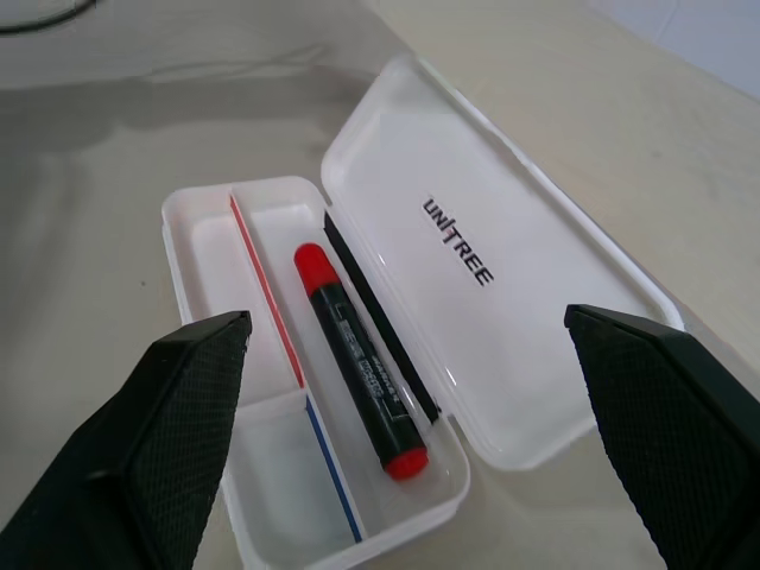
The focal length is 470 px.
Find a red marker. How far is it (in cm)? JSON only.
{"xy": [359, 358], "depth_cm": 19.9}
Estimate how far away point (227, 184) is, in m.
0.26
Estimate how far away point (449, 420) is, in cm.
19.8
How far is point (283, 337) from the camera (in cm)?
21.3
